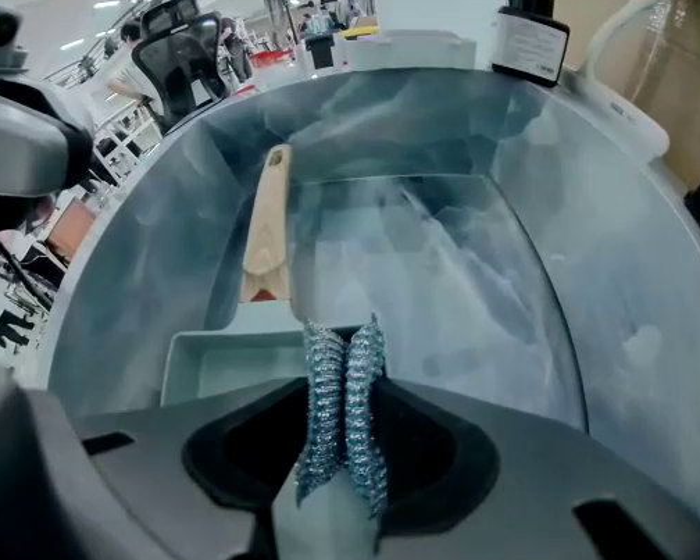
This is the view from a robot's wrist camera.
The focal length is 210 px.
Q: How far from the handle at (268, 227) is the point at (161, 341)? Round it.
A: 5 inches
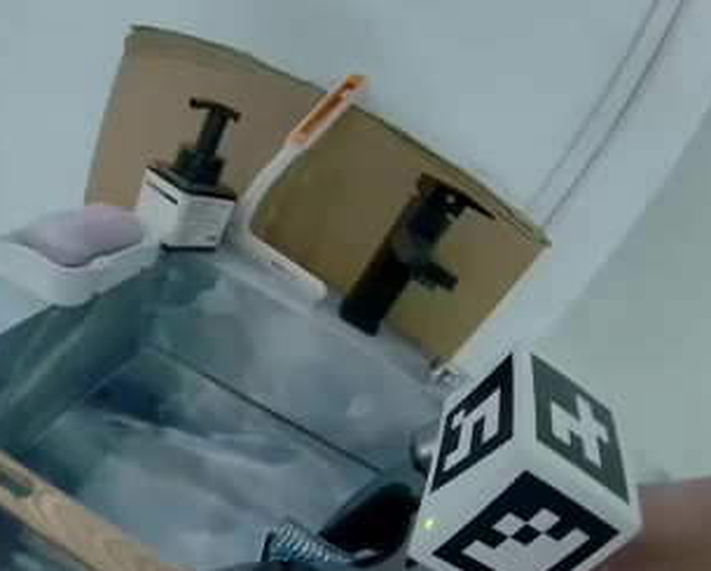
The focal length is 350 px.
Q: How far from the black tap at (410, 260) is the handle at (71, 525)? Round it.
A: 11 inches
